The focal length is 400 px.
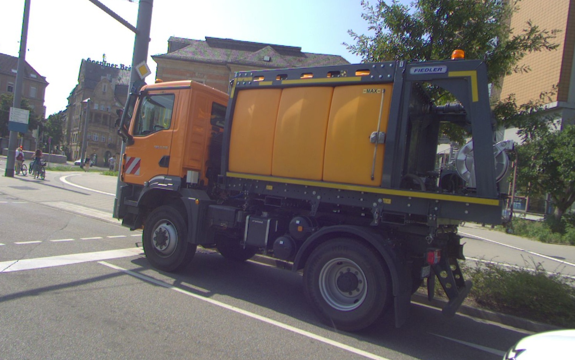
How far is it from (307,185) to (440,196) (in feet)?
5.11

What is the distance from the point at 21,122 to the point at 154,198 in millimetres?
19839

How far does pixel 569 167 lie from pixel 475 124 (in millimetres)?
19289

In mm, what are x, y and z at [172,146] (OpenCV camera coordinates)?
(-1870, -525, 6301)

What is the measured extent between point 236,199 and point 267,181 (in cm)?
88

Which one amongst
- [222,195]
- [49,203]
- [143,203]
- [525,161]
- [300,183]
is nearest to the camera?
[300,183]

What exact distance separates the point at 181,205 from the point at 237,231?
4.63 ft

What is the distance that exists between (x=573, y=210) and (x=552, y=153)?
4.08 metres

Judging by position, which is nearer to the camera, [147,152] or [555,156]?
[147,152]

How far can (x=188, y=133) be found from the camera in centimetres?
628

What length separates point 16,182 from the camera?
729 inches

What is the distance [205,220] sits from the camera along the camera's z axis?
19.3 feet

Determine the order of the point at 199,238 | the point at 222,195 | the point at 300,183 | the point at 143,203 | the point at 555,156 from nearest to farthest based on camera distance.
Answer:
the point at 300,183
the point at 199,238
the point at 143,203
the point at 222,195
the point at 555,156

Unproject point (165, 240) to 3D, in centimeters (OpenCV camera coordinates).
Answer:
(-192, 91, 607)

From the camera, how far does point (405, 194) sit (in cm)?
446

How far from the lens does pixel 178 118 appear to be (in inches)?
248

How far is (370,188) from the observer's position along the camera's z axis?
4643mm

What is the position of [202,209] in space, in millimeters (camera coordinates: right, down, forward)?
(-1282, 431, 5866)

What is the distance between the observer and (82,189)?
61.4ft

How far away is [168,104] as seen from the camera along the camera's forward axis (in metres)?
7.44

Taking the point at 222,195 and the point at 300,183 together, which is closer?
the point at 300,183

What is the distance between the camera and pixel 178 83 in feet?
21.1

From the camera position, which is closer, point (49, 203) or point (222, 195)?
point (222, 195)
